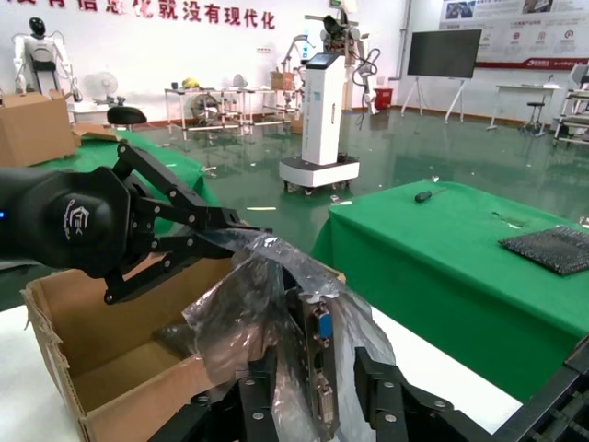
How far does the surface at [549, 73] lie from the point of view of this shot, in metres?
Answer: about 5.707 metres
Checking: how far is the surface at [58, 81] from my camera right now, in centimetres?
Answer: about 452.9 centimetres
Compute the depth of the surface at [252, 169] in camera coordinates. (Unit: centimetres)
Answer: about 400.7 centimetres
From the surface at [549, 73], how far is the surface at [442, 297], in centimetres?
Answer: about 662.3 centimetres
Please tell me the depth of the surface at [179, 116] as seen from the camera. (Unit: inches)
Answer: about 227.4 inches
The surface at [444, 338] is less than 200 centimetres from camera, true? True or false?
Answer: true
